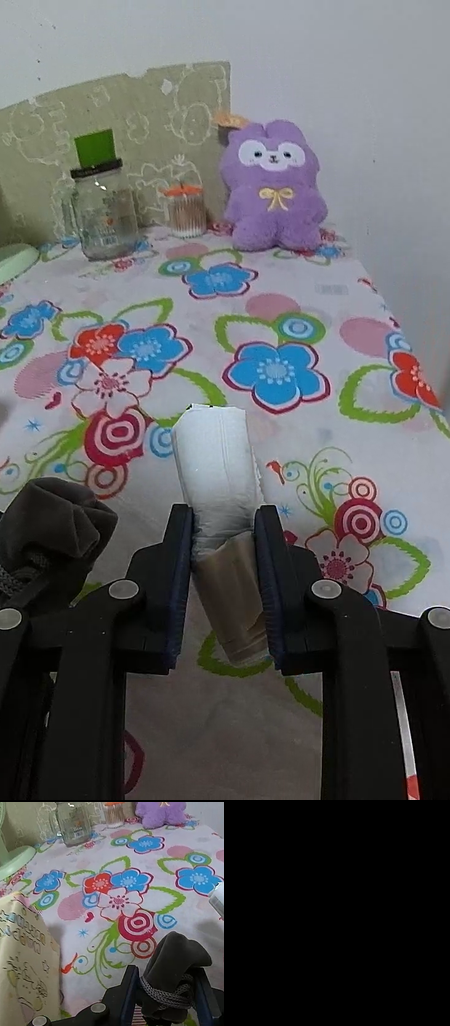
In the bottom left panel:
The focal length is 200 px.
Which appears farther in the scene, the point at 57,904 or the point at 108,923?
the point at 57,904

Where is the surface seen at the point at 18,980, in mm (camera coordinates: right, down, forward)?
(-75, 49, 134)

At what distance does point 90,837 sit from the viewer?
1.652 ft

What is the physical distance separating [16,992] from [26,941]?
4.9cm

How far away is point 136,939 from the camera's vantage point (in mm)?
231

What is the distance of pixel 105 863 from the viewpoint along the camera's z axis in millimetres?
383

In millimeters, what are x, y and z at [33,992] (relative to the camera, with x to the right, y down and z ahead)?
(-70, 63, 149)

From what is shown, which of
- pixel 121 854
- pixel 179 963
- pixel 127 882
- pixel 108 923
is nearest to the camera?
pixel 179 963

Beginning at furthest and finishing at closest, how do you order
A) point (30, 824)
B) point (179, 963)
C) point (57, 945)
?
point (30, 824) → point (57, 945) → point (179, 963)

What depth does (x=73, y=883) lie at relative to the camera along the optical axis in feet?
1.15

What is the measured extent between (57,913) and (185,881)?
0.21 meters

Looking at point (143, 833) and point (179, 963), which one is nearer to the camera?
point (179, 963)

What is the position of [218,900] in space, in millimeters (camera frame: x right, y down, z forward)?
(78, -11, 131)

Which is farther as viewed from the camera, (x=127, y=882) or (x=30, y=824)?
(x=30, y=824)

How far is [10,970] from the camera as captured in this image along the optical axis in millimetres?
130

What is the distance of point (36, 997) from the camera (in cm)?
15.1

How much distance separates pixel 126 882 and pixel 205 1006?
0.873ft

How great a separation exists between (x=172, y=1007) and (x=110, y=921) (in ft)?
0.58

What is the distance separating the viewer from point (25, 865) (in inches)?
19.75

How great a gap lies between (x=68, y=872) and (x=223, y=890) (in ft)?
1.07

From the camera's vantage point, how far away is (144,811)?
45.9 cm

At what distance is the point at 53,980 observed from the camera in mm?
193

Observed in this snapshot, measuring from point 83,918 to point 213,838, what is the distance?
1.090ft
